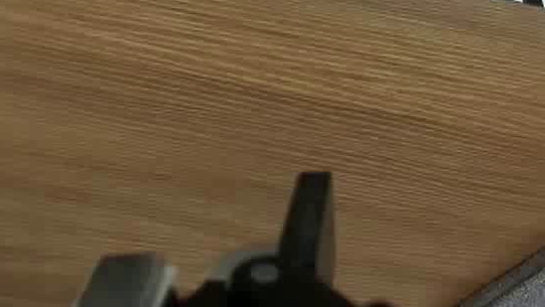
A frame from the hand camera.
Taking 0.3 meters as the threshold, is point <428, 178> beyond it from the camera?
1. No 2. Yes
2.
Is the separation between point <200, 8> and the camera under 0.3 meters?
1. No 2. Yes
1.
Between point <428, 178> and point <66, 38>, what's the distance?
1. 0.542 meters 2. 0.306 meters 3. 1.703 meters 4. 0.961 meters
2.
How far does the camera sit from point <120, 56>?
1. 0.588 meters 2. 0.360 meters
1.
